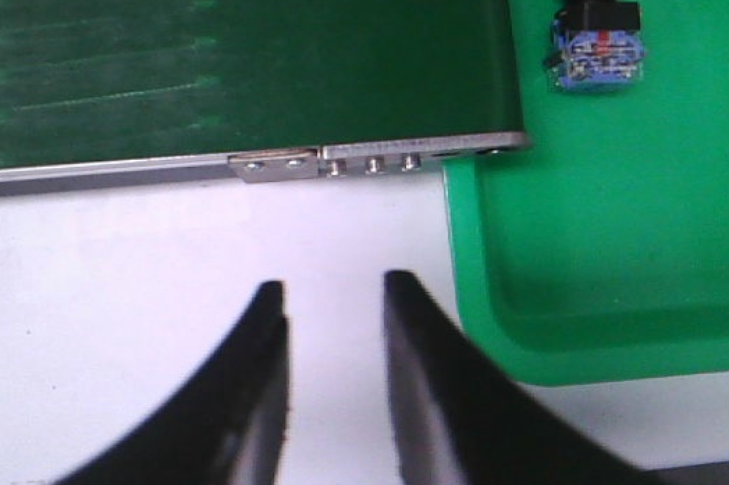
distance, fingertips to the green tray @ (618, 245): 23.5 centimetres
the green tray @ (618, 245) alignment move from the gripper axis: right by 12.6 centimetres and down by 8.3 centimetres
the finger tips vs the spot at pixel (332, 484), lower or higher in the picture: higher
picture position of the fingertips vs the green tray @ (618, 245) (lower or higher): lower
